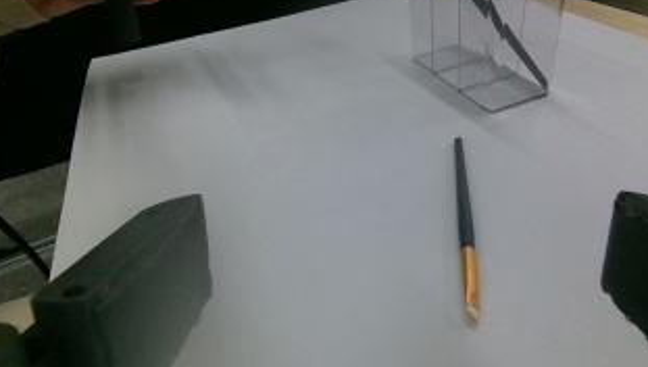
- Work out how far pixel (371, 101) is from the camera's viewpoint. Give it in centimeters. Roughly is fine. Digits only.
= 37
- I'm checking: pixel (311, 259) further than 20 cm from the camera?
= Yes
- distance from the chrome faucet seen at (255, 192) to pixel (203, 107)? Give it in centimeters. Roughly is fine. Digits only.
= Chrome faucet not found
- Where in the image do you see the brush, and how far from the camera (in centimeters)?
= (463, 222), 24 cm
